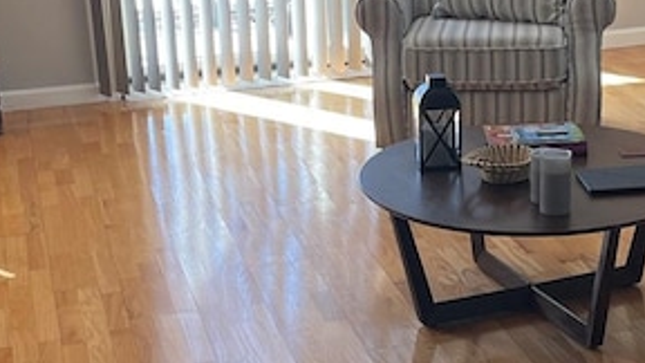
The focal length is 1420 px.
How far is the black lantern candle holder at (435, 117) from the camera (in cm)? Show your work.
Endpoints: (437, 74), (440, 172)
True size ≈ 25.5 cm
Size in pixels = √((440 − 437)² + (172 − 74)²) = 98 px
Depth = focal length × true size ÷ size in pixels = 1420 × 25.5 ÷ 98 = 369.5 cm
